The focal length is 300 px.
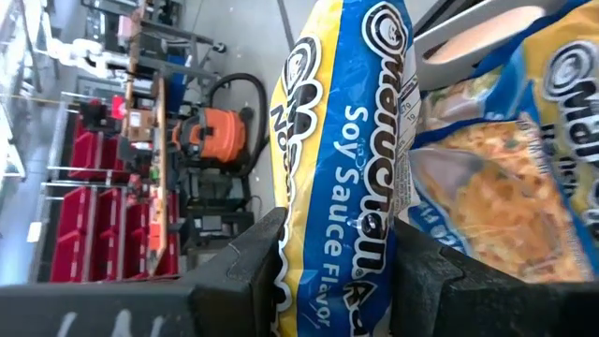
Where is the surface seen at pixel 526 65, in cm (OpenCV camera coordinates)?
(9.1, -4.3, 12.2)

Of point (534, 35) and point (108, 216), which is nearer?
point (534, 35)

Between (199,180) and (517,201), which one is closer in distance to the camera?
(517,201)

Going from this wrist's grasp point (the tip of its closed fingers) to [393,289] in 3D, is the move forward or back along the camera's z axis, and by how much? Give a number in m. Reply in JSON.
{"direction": "back", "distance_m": 0.027}

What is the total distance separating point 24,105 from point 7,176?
1007mm

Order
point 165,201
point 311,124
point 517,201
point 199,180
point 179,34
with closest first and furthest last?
1. point 311,124
2. point 517,201
3. point 165,201
4. point 199,180
5. point 179,34

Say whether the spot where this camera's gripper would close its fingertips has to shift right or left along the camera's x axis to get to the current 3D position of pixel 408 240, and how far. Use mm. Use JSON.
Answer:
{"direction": "right", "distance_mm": 17}

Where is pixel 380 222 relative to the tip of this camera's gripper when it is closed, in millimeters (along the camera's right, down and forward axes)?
(8, -7, -39)

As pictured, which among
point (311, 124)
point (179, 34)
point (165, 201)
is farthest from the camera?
point (179, 34)

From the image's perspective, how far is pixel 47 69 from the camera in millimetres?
4169

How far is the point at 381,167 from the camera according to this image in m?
0.071

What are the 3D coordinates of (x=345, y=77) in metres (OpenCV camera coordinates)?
(0.010, -0.022, 0.070)

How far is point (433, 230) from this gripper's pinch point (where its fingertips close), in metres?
0.055

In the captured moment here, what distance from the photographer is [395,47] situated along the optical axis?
7.9 cm

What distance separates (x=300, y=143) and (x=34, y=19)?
5834 mm

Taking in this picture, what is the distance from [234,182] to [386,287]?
2.680 meters

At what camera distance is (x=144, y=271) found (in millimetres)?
3276

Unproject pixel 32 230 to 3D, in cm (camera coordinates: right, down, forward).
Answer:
(-283.1, 62.2, 315.0)

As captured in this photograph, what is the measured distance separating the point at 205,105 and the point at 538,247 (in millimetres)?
2997

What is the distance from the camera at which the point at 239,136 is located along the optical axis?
2555mm

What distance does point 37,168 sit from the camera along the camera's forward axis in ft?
12.106

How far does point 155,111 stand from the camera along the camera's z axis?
2964 mm

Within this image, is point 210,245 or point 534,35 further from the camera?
point 210,245

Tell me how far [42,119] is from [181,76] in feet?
7.656

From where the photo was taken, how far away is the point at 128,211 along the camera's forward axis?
10.949 ft

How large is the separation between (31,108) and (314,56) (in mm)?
5308

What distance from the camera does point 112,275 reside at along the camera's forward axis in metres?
3.116
